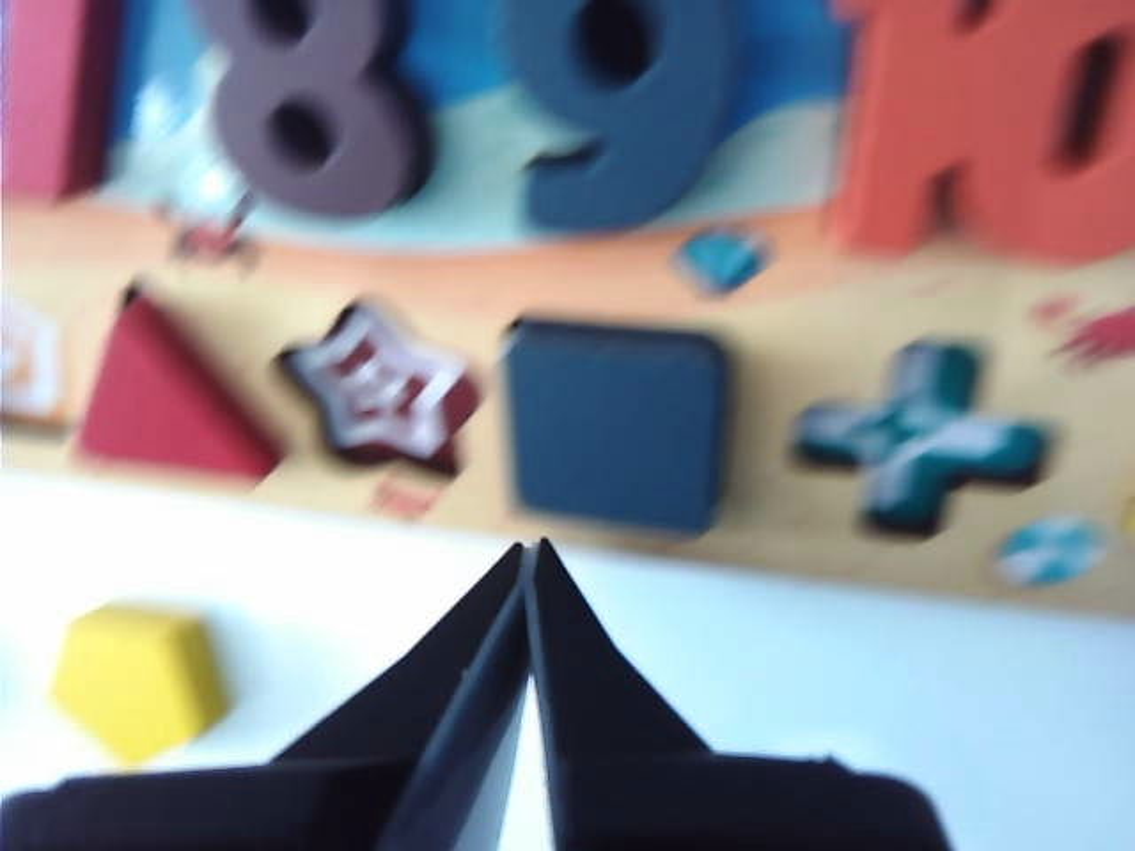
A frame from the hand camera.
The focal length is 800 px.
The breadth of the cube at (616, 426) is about 35 millimetres.
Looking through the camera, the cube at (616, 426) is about 126 millimetres away.
